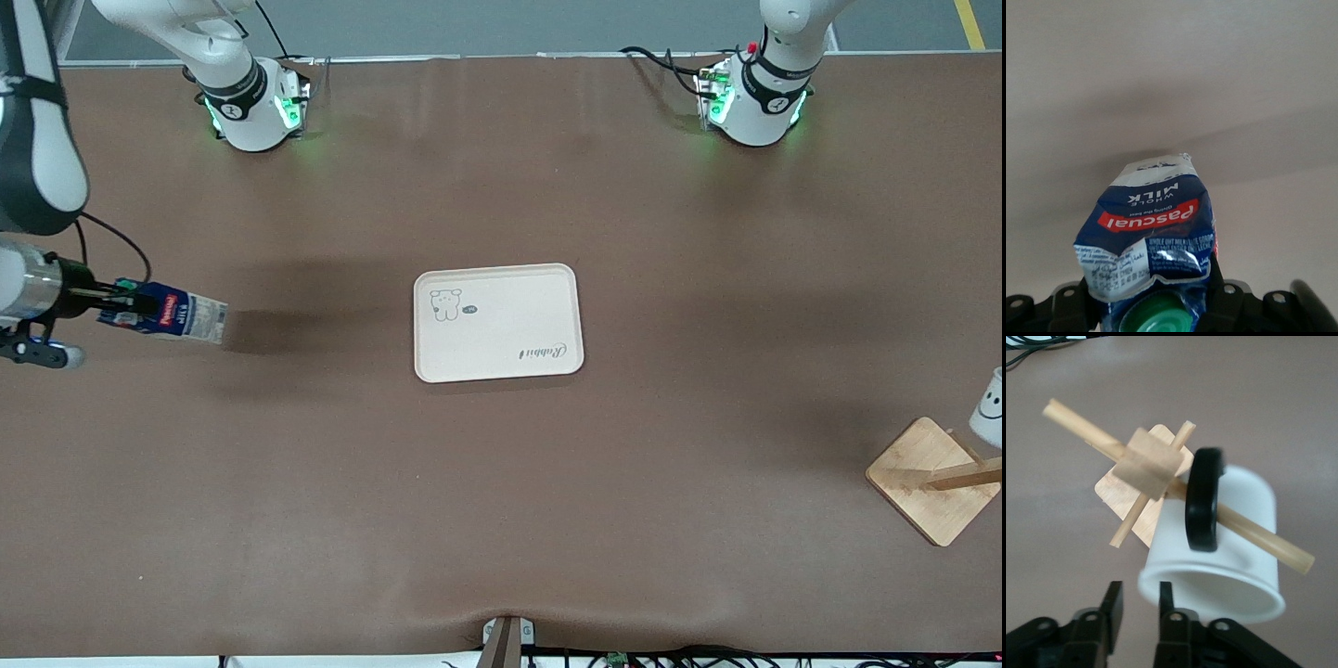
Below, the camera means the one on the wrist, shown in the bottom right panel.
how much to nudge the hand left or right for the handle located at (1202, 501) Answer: Right 0.033 m
